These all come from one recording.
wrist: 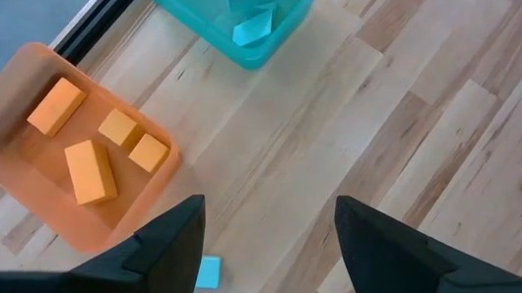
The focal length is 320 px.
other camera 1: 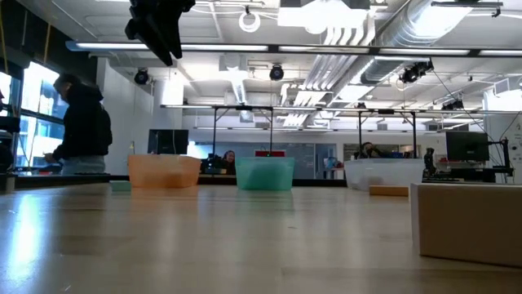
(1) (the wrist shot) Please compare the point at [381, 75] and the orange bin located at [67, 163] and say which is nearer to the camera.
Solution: orange bin located at [67, 163]
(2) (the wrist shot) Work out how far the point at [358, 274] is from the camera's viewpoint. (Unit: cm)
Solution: 9.0
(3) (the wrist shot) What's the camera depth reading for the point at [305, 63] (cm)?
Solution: 35.7
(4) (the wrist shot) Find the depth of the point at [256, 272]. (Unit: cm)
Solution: 31.5
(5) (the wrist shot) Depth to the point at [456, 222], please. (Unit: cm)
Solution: 32.3
